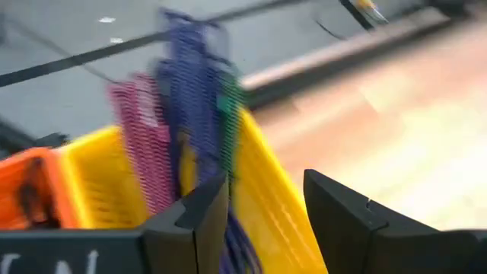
Aligning the TCP with the orange basket located at (29,168) requires a shift to the left.
Counting only the direction the gripper points, the orange basket located at (29,168) is ahead of the jaw tips by 3.0 cm.
As far as I can tell, the yellow basket located at (105,193) is 16.4 cm from the camera.
Before approaching the yellow basket located at (105,193), the arm must first move 10.4 cm left and 3.5 cm down.
